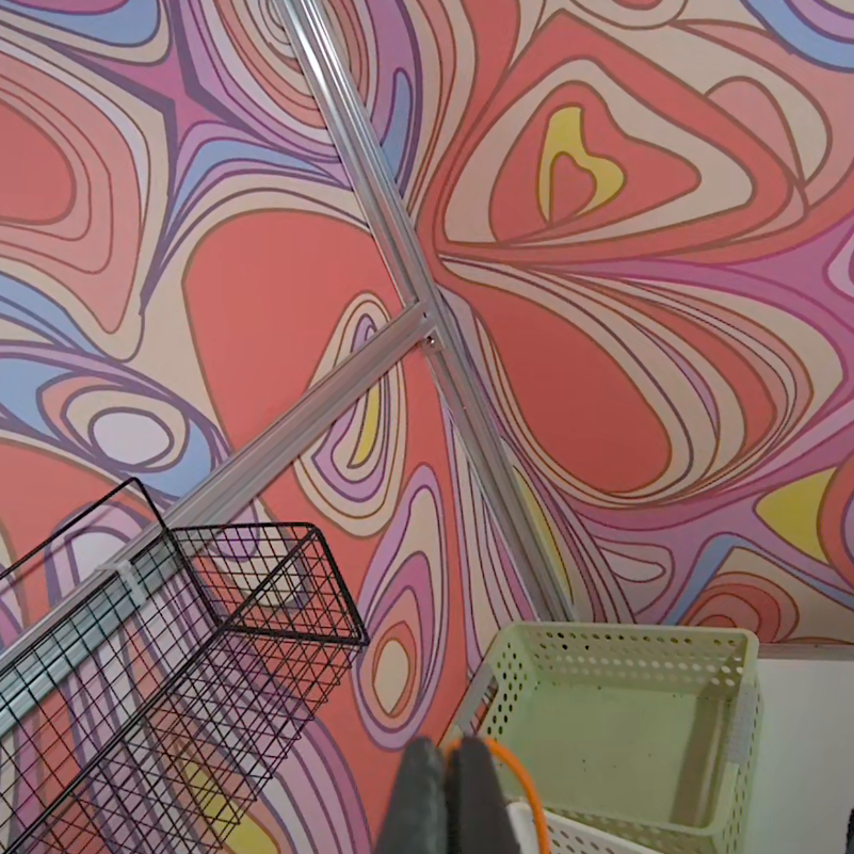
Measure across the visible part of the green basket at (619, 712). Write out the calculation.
Real size ≈ 30.7 cm
Edge pixels: (464, 698), (754, 756)
Size in pixels = √((754 - 464)² + (756 - 698)²) = 296 px
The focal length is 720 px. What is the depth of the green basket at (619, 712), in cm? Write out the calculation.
Depth = focal length × real size / size in pixels = 720 × 30.7 / 296 = 74.7 cm
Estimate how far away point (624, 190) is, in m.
0.686
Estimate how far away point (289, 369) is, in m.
0.696
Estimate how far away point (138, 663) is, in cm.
53.4
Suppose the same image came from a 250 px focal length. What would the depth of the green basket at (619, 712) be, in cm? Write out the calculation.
Depth = focal length × real size / size in pixels = 250 × 30.7 / 296 = 25.9 cm
